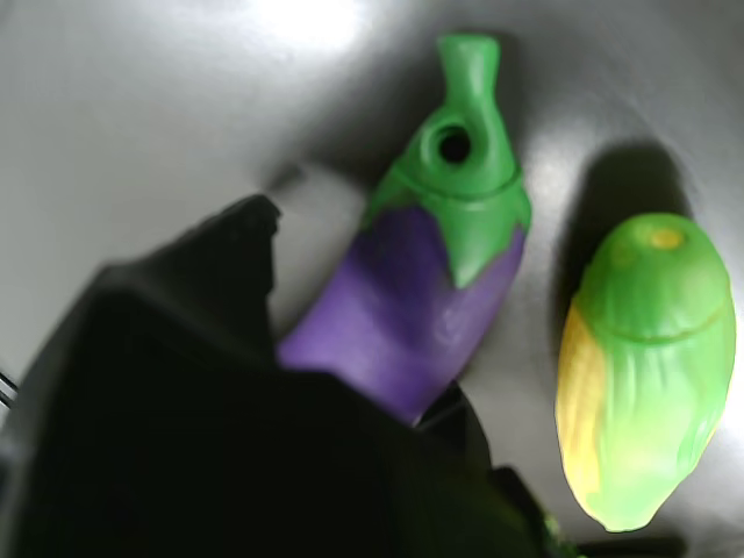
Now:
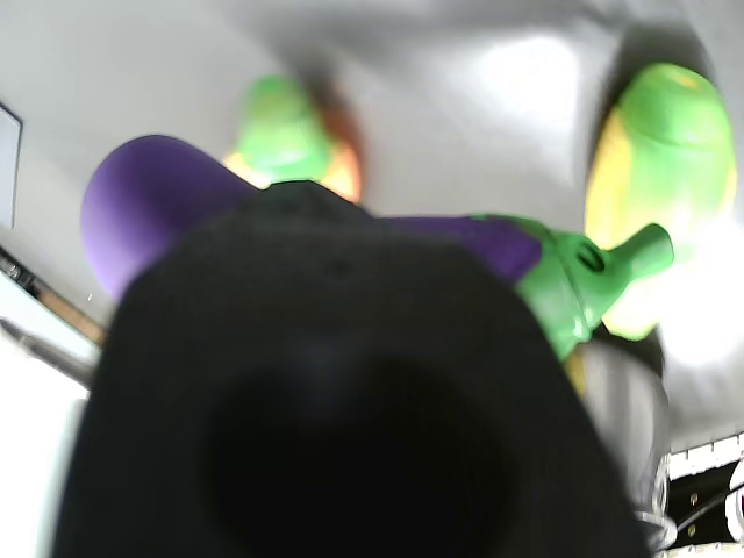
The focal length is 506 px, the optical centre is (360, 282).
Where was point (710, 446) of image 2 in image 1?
out of view
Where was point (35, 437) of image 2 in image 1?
out of view
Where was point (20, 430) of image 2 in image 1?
out of view
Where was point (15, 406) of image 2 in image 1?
out of view
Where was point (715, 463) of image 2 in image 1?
out of view
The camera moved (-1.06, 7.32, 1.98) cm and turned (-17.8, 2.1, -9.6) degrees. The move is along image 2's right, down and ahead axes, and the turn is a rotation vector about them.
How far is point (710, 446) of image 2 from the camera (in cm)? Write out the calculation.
In image 1: out of view, so can't triangulate
Estimated depth ≈ 30.1 cm
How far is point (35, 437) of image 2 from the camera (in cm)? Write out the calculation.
In image 1: out of view, so can't triangulate
Estimated depth ≈ 40.1 cm
